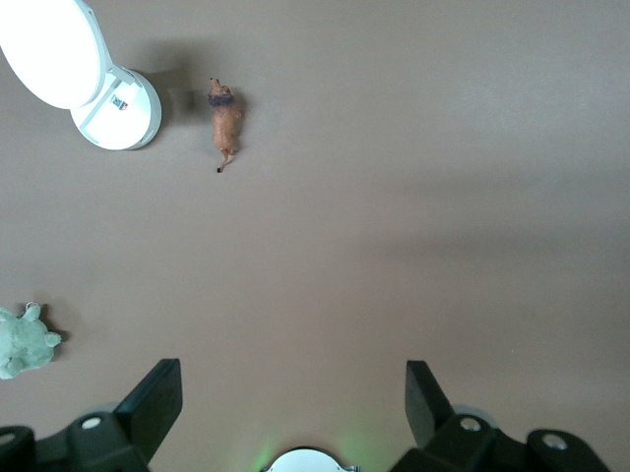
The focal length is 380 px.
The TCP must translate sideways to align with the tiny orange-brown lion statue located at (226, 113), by 11.5 cm left.
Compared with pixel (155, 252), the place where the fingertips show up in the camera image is lower.
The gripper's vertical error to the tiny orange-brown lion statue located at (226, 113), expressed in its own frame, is 20.3 cm up.
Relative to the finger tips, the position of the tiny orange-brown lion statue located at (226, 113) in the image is higher.
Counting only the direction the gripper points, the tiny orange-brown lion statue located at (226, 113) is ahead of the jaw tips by 37.3 cm.
